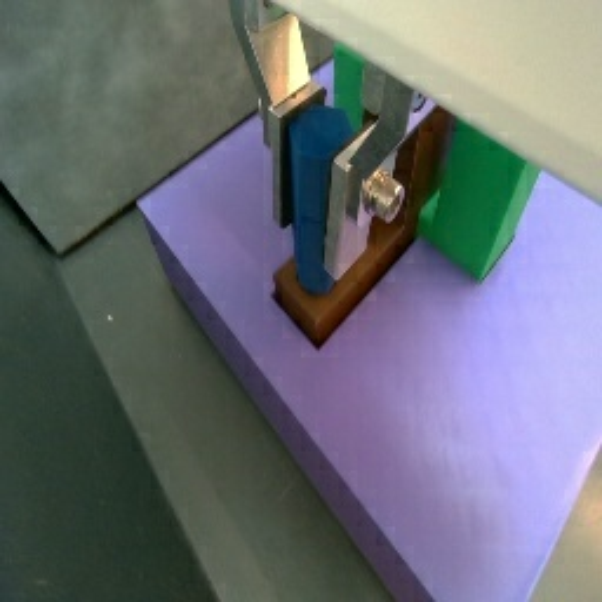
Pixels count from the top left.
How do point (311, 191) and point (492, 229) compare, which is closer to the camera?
point (311, 191)
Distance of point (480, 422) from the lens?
14.4 centimeters
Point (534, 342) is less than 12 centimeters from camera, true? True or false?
false
